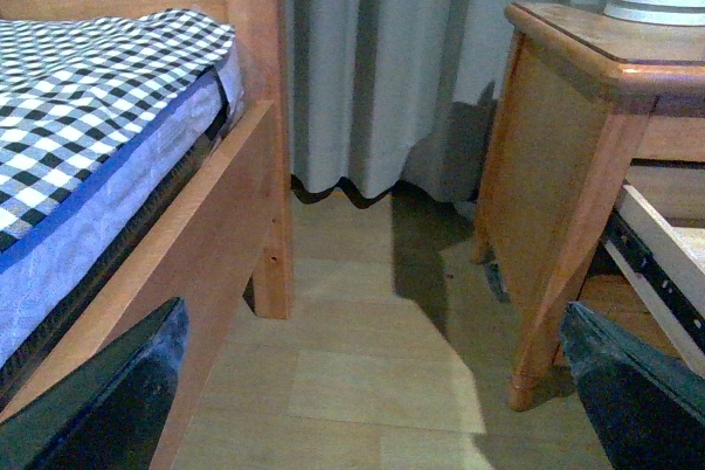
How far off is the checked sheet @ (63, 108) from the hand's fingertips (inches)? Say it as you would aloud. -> eleven inches
